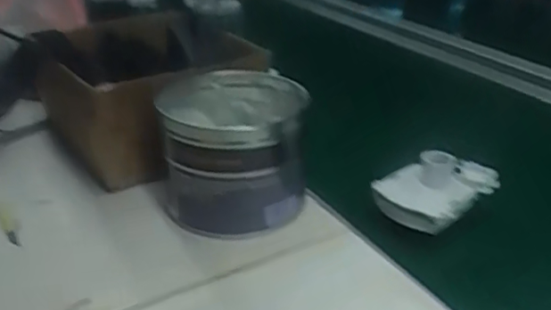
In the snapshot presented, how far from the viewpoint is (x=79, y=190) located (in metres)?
0.523

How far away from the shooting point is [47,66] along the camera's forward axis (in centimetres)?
54.6

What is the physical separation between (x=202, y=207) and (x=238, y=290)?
77 millimetres

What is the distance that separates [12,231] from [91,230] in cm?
6.3

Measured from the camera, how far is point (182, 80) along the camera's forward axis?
0.519 m

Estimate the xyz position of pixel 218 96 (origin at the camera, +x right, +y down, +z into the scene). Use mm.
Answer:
(-56, -58, 550)

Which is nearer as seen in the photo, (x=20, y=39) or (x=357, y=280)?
(x=357, y=280)

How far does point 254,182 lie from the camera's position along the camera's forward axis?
0.442m

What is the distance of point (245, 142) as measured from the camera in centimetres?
42.1

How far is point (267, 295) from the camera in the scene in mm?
398

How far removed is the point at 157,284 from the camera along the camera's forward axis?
0.407 meters

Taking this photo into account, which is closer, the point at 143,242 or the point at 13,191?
the point at 143,242

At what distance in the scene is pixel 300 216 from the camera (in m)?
0.490

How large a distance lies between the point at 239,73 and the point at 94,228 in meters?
0.192

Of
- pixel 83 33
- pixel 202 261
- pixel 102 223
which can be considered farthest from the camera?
pixel 83 33

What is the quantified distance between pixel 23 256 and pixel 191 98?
0.202 m

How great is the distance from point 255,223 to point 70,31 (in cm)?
33.5

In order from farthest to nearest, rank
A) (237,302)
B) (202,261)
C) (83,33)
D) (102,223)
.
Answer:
(83,33)
(102,223)
(202,261)
(237,302)

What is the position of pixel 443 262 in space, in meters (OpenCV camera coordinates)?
(0.147, 0.094, 0.486)

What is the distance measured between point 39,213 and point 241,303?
0.728 feet

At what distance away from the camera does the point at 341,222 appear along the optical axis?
49.8 cm

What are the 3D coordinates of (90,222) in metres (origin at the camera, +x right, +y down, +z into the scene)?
(-0.163, 0.059, 0.488)
